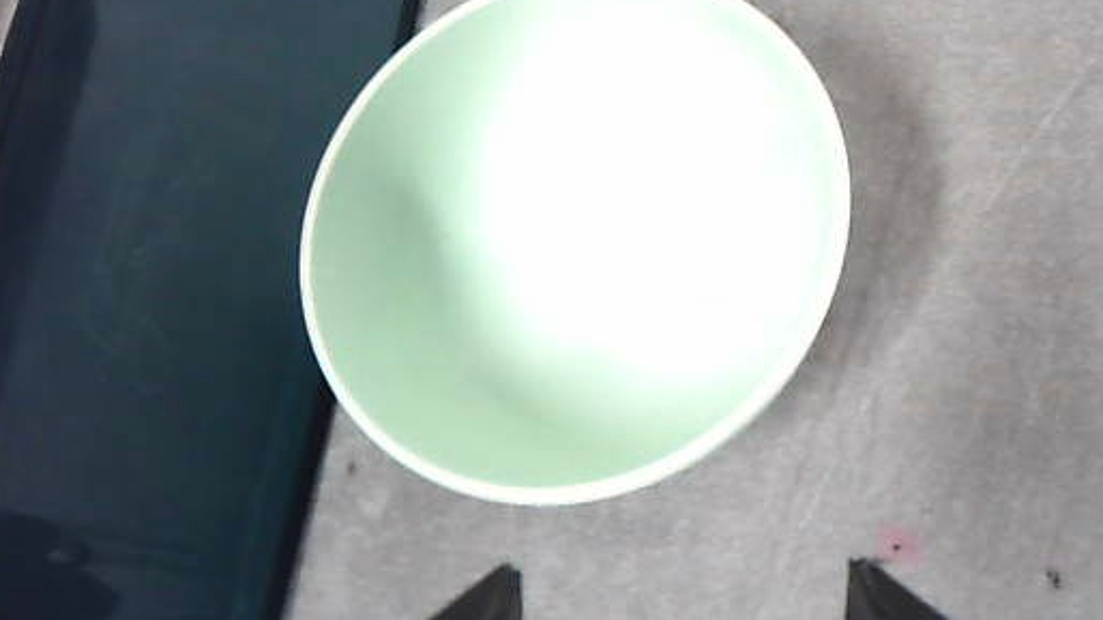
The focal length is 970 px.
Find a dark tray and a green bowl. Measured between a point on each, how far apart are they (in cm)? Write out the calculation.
Dark tray: pixel (192, 48), depth ≈ 33.9 cm
Green bowl: pixel (578, 219), depth ≈ 29.4 cm
Gap in the image plane ≈ 15.3 cm
Depth gap = 33.9 - 29.4 = 4.5 cm
Distance = √(gap in the image plane² + depth gap²) = √(15.3² + 4.5²) = 15.9 cm
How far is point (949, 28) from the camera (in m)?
0.28
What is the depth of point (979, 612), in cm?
23.7
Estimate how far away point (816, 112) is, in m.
0.22
